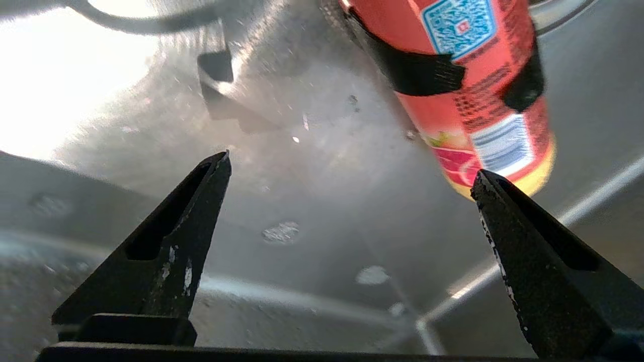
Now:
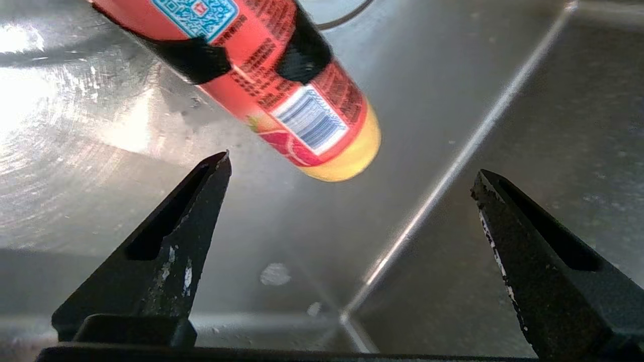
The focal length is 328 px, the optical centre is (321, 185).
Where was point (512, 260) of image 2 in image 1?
on the gripper
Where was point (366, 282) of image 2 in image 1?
[452, 296]
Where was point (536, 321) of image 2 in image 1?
on the gripper
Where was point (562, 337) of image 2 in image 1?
on the gripper
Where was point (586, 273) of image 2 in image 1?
on the gripper
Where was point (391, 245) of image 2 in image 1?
[489, 265]
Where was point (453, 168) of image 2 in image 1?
[583, 203]
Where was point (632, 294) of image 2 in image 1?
on the gripper
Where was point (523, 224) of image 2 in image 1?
on the gripper
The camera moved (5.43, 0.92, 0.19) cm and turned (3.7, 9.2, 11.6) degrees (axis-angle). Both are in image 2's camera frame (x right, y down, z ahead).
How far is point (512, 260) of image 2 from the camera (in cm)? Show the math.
In image 1: it moves with the camera, so can't triangulate
Estimated depth ~ 9.5 cm
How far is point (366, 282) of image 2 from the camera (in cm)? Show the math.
In image 1: (452, 296)
Lens distortion: small
With the camera's turn undone = (452, 296) rotated by (-3.7, -9.2, -11.6) degrees = (417, 291)
Shift in x = 417 - 366 = 51 px
Pixels from centre = 417 - 321 = 96 px
Depth = (focal length * move right - pixels from centre * move ahead) / shift = (328 * 5.43 - 96 * 0.19) / 51 = (1781.04 - 18.24) / 51 = 1762.8 / 51 = 34.6 cm
